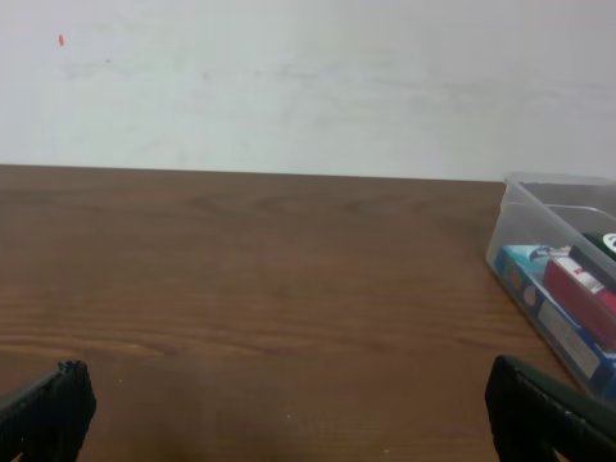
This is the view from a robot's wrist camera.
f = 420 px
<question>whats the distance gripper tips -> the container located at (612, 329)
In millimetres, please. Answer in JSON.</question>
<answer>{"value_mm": 320}</answer>
